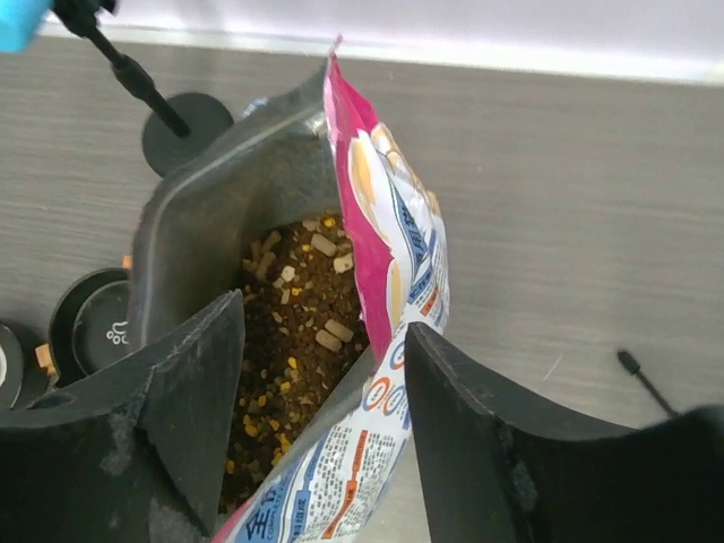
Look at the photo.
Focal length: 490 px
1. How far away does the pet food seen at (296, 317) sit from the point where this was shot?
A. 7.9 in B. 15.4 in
B
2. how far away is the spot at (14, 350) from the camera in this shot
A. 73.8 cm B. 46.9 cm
B
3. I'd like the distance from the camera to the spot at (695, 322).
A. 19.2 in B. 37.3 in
A
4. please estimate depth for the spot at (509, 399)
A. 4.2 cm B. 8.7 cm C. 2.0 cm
B
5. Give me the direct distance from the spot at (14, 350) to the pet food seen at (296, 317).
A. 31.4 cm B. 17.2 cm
A
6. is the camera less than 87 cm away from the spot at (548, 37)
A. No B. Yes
B
